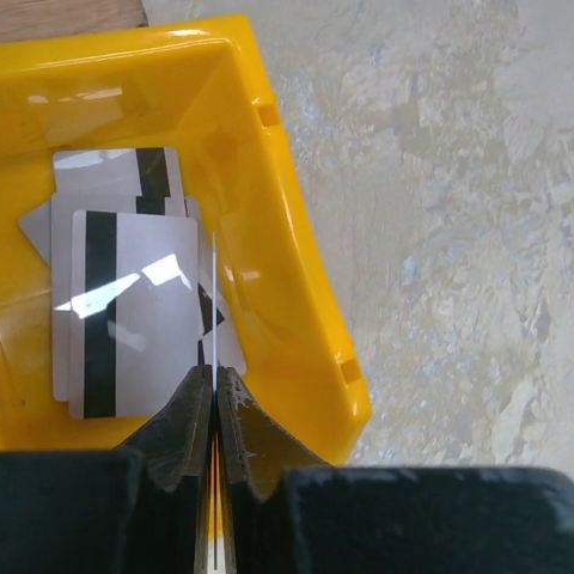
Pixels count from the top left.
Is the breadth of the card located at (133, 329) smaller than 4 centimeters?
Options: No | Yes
No

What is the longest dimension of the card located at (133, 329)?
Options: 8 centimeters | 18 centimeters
8 centimeters

